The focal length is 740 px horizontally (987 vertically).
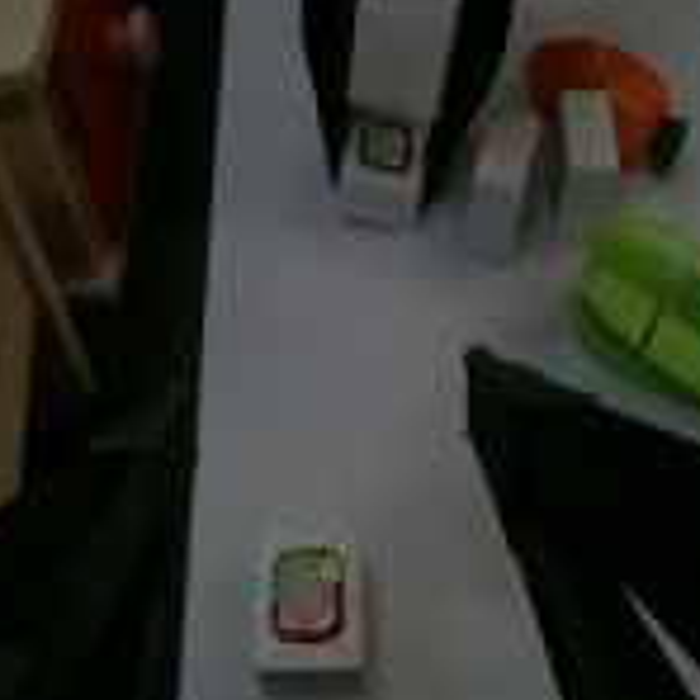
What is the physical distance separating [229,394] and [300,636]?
99 mm

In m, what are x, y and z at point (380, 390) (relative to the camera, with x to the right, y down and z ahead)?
(0.013, 0.013, 0.332)

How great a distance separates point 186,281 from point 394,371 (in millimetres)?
109

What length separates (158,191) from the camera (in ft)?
1.267

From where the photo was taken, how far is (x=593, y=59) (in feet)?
1.186

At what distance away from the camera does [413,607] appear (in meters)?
0.293

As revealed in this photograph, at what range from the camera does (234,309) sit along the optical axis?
0.353 meters

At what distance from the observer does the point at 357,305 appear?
0.351 m

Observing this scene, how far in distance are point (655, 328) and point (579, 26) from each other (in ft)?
0.592

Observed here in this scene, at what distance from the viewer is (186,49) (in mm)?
430

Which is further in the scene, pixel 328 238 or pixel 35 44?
pixel 328 238

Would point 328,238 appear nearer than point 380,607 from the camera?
No

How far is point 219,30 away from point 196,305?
0.151 meters

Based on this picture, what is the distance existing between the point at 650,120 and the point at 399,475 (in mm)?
176

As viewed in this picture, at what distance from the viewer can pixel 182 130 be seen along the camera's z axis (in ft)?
1.327

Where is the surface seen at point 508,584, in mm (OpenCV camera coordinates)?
(61, 68, 295)

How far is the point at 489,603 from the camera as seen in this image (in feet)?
0.961

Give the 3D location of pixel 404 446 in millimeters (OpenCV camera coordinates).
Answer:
(23, 31, 321)

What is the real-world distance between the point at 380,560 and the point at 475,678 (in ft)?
0.158

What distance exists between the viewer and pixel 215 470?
0.320 metres
